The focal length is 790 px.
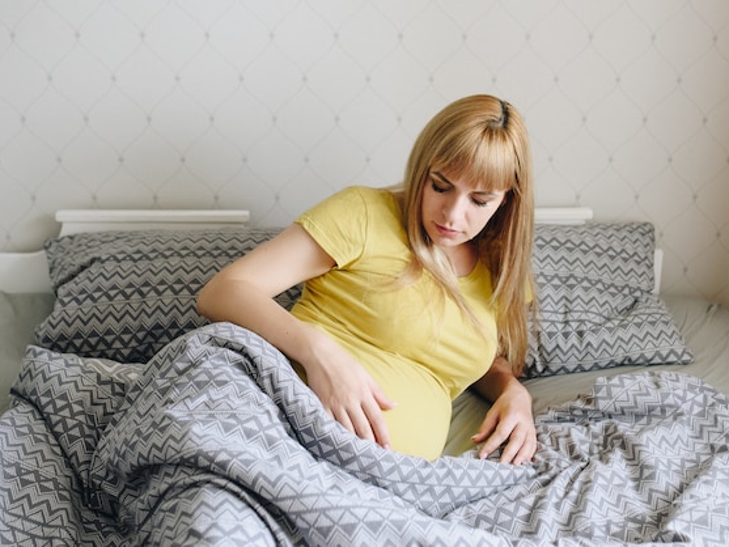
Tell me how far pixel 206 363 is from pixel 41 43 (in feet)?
3.55

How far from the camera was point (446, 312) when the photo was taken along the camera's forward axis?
4.51 ft

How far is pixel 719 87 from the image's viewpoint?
2.00 m

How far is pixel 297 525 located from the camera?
3.21 ft

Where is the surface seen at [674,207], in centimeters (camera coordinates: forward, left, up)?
(210, -83, 18)

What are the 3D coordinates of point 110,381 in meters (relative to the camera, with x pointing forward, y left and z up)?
(1.31, 0.42, -0.18)

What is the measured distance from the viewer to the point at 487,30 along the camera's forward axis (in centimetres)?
192

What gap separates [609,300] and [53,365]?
3.97 feet

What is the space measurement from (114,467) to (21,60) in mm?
1155

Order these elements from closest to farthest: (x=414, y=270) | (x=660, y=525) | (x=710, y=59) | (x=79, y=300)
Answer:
(x=660, y=525) < (x=414, y=270) < (x=79, y=300) < (x=710, y=59)

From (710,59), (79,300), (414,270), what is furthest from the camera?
(710,59)

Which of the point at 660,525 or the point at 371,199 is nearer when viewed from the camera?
the point at 660,525

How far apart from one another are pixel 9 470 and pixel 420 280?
2.32ft

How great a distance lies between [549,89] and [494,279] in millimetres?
737

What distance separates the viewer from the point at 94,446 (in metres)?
1.22

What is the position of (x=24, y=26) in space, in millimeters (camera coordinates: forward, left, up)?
(1821, 787, 571)

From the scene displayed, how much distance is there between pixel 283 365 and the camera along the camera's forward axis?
1192 millimetres

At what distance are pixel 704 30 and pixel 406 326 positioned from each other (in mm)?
1206

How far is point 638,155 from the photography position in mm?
2051

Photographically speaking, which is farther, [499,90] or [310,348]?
[499,90]

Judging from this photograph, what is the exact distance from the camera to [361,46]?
1904mm

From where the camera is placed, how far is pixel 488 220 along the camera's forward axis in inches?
57.0

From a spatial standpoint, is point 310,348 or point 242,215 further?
point 242,215
